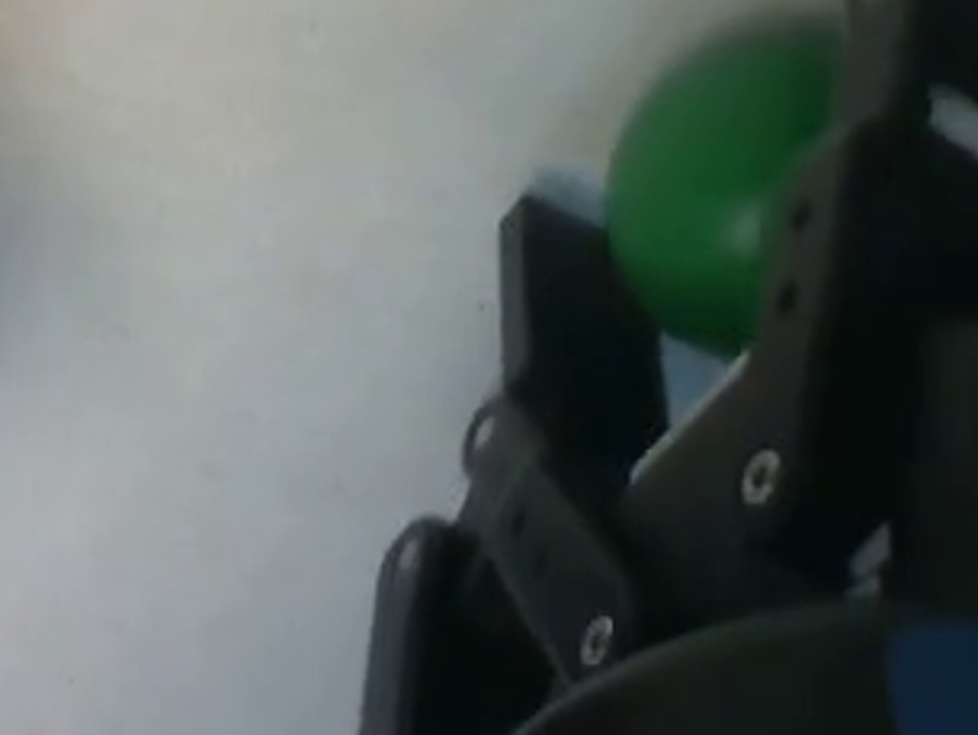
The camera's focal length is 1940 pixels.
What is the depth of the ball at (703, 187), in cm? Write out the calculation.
Real size ≈ 4.4 cm
Edges: (655, 322), (764, 17)
Size in pixels = √((764 − 655)² + (322 − 17)²) = 324 px
Distance from the camera = focal length × real size ÷ size in pixels = 1940 × 4.4 ÷ 324 = 26.3 cm
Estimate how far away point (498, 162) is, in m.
0.274
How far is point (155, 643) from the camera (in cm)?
34.1
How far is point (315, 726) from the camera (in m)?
0.361
